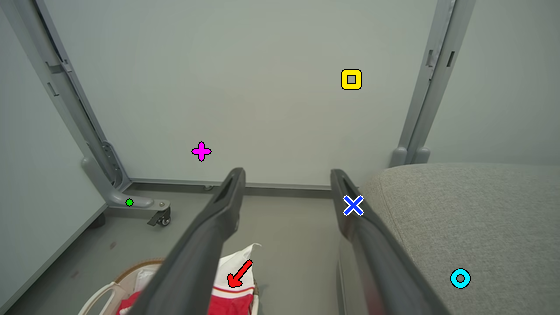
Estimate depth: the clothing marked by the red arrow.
It's 37.8 centimeters away.
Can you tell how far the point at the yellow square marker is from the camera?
The camera is 54.2 centimeters from the point at the yellow square marker.
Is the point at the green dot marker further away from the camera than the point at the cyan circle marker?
Yes.
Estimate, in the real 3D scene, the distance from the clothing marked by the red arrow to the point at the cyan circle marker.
33.5 centimeters
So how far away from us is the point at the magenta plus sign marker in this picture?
Somewhere near 70.5 centimeters.
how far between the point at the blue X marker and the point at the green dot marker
Looks like 79.6 centimeters.
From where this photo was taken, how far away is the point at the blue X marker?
Around 8.4 centimeters.
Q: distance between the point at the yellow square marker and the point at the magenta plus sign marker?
Around 50.2 centimeters.
